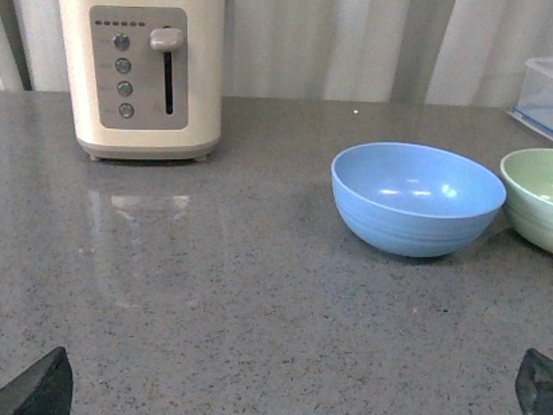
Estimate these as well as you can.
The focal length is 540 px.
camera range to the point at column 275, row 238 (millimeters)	441
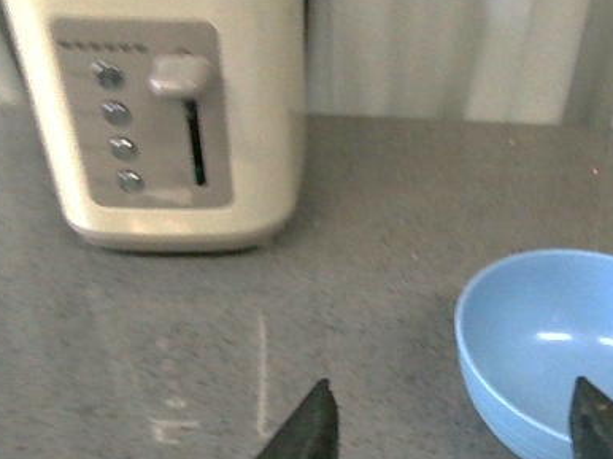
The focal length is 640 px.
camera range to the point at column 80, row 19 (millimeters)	341
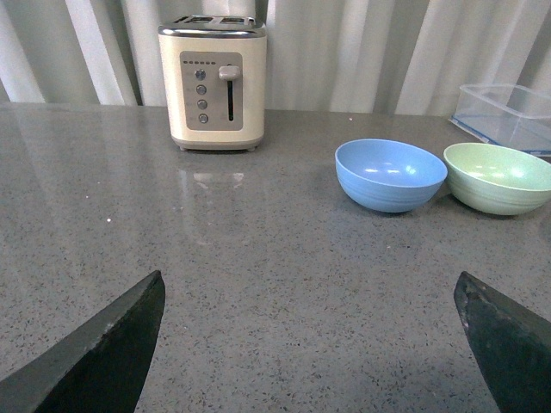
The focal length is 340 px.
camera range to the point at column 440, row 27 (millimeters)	687
